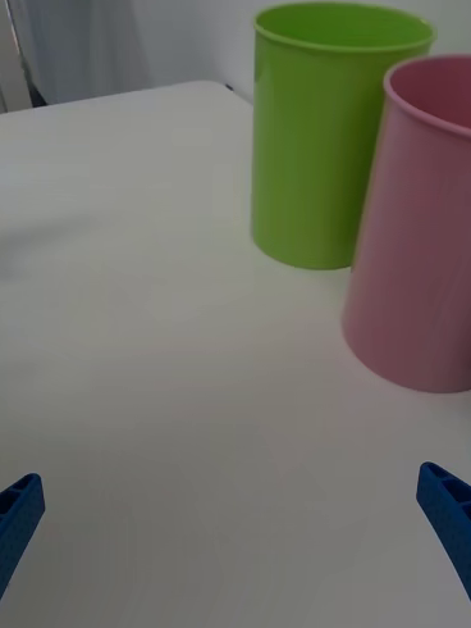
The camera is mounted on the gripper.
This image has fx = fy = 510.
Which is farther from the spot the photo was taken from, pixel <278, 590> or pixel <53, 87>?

pixel <53, 87>

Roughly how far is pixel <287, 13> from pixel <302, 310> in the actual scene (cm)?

29.5

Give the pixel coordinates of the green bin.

<328, 139>

